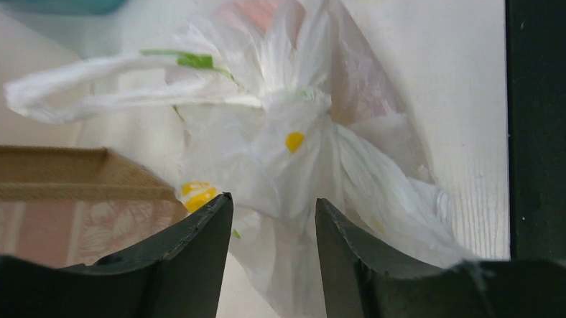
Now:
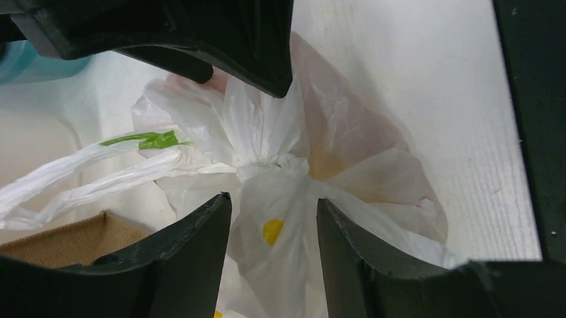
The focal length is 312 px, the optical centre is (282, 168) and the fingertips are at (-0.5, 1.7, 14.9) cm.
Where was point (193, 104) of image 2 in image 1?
[235, 32]
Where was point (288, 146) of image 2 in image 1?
[316, 81]
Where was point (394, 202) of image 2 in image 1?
[397, 159]
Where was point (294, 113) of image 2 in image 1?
[324, 55]
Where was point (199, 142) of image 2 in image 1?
[234, 66]
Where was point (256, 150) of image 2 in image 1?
[286, 81]
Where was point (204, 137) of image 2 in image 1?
[240, 62]
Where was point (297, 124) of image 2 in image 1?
[326, 64]
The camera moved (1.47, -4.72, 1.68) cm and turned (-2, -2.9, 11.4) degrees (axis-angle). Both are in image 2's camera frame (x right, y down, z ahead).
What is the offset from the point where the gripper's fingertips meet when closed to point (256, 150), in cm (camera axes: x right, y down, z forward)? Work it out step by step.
Match in image 1: (286, 81)
Lens distortion: small
Without the rotation = (286, 81) rotated by (2, 2.9, -11.4) degrees = (283, 69)
Parallax in y = 69 − 150 = -81 px
Pixels from centre = 69 − 168 = -99 px
Depth = (focal length × move down − pixels from centre × move ahead) / parallax = (312 × (-4.72) − (-99) × 1.68) / (-81) = (-1472.64 − (-166.32)) / (-81) = -1306.32 / (-81) = 16.1 cm
Right of the camera = (x − centre x) × depth / focal length = (256 − 282) × 16.1 / 312 = -1.3 cm
Down from the camera = (y − centre y) × depth / focal length = (150 − 168) × 16.1 / 312 = -0.9 cm
From the fingertips = (right, down, depth) − fingertips = (-1.3, -0.9, 16.1) − (-0.5, 1.7, 14.9) = (-0.8, -2.6, 1.2) cm
Would closing now pinch that exact spot? no
